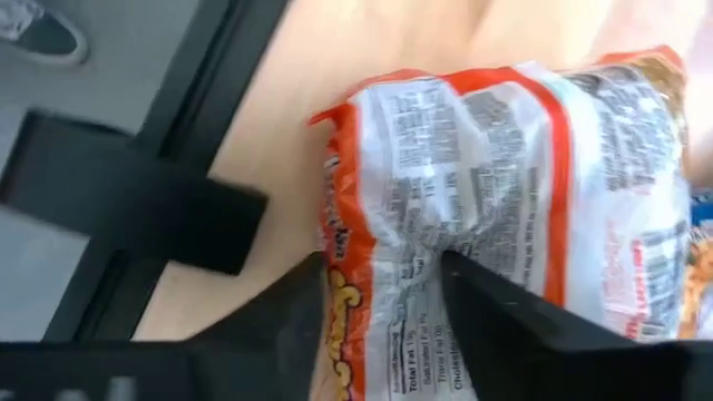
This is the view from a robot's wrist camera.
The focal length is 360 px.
(1) To reach the orange-red packet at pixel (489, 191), how far do I go left or right, up or down, forward or back?
Solution: Right by 0.021 metres, up by 0.028 metres and back by 0.015 metres
